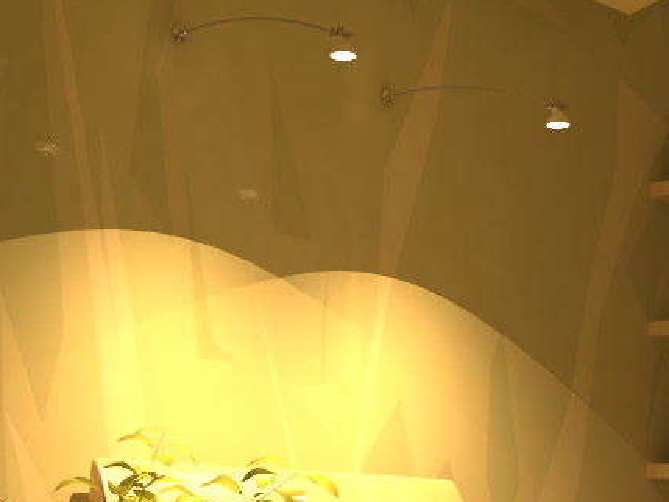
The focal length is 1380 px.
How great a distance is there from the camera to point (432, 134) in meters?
3.45

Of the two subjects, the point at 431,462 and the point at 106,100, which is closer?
the point at 106,100

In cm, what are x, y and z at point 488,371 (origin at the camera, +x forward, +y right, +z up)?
(350, 39, -30)

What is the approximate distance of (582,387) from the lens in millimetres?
3756

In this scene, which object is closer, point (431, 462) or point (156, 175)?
point (156, 175)

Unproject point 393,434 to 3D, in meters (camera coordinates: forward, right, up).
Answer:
(3.25, 0.14, -0.43)

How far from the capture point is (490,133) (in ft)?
11.8

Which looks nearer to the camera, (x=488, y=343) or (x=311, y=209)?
(x=311, y=209)

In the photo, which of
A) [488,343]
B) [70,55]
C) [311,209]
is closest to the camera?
[70,55]

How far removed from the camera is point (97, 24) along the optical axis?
9.15 feet

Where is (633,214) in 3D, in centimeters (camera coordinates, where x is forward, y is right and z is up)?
(399, 84, 10)

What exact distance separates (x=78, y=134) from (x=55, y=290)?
0.32 m

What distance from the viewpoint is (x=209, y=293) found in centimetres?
291

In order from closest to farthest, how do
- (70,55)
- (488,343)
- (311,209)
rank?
1. (70,55)
2. (311,209)
3. (488,343)

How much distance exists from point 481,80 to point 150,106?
3.47ft

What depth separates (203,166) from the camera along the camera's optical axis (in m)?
2.94

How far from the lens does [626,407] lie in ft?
12.7

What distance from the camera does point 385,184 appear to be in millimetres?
3314

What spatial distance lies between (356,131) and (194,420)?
0.83 meters

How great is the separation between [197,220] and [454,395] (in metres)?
0.87

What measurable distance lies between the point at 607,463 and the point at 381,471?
87 cm

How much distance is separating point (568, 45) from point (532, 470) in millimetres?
1159

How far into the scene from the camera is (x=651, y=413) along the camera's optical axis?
396cm
